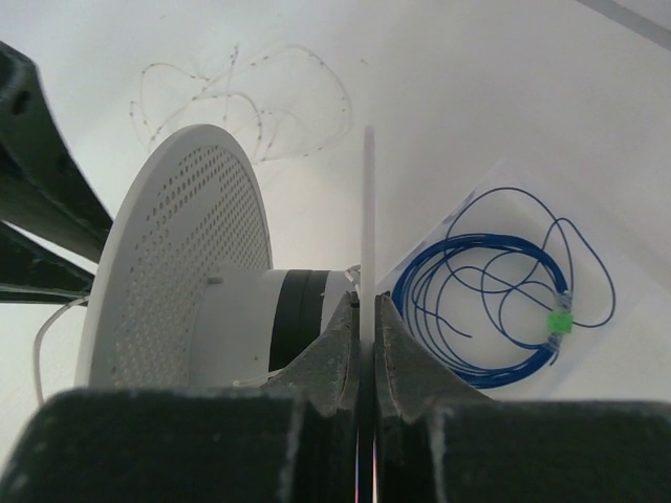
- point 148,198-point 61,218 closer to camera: Point 148,198.
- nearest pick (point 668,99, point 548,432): Point 548,432.
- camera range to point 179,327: 15.4 cm.
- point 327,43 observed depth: 45.4 cm.
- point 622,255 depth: 36.5 cm.
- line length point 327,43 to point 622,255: 34.1 cm.
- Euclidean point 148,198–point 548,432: 12.4 cm.
